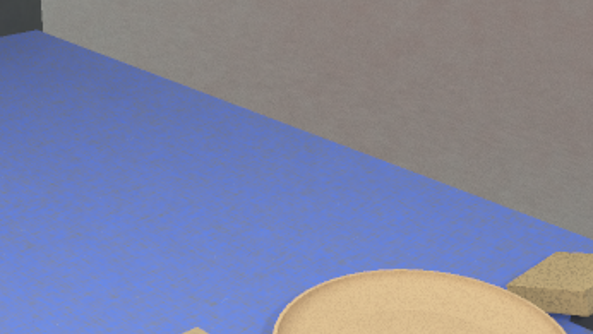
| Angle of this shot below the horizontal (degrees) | 23 |
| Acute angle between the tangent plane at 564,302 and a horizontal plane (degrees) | 90 |
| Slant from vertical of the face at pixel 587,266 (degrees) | 72 |
